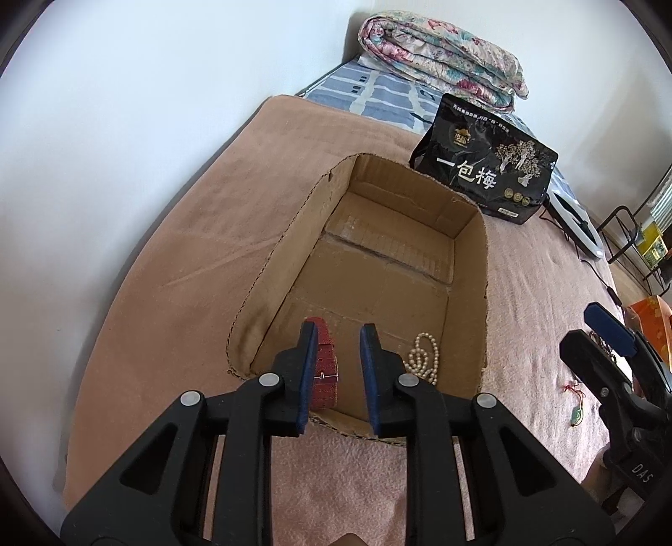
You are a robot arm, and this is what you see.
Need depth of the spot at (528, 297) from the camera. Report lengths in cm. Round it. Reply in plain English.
From where the picture was taken, the spot at (528, 297) is about 29 cm away.

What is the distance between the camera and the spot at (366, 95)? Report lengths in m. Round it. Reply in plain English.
From the lens, the spot at (366, 95) is about 0.60 m away.

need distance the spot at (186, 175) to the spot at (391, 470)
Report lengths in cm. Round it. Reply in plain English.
In the real scene, the spot at (186, 175) and the spot at (391, 470) are separated by 40 cm, point to point.

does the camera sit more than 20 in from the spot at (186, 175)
no

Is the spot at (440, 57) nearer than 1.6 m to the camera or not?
yes

